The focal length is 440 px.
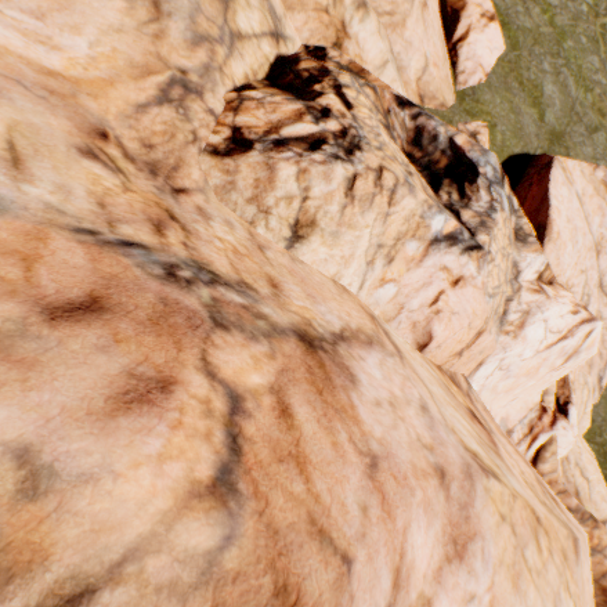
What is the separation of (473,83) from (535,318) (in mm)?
8666

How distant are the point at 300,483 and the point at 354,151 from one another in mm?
4229

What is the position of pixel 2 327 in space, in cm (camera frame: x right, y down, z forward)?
(-142, 11, 202)

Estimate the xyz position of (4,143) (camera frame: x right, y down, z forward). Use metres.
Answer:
(-2.21, -1.19, 3.17)

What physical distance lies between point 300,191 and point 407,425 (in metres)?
2.87

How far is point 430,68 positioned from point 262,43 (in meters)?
6.58

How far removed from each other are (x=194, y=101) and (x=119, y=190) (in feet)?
7.00

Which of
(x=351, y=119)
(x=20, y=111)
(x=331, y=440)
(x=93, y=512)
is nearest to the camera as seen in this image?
(x=93, y=512)

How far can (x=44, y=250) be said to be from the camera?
2.60m

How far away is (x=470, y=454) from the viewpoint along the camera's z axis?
3871 millimetres

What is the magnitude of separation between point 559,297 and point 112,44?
819cm

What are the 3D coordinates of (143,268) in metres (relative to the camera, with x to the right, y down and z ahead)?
(-1.09, -0.23, 2.94)

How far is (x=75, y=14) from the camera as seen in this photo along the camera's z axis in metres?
4.79

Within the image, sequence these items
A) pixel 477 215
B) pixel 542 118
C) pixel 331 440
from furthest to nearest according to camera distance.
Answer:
pixel 542 118
pixel 477 215
pixel 331 440

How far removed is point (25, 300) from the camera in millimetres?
2201

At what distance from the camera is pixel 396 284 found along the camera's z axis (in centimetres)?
564

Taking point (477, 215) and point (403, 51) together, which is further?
point (403, 51)

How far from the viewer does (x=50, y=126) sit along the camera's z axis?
3733 millimetres

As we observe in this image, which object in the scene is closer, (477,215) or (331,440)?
(331,440)

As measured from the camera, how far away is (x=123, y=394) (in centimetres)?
208

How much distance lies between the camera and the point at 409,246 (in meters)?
5.62

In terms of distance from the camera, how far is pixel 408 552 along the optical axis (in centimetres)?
255

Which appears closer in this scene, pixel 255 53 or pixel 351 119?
pixel 351 119
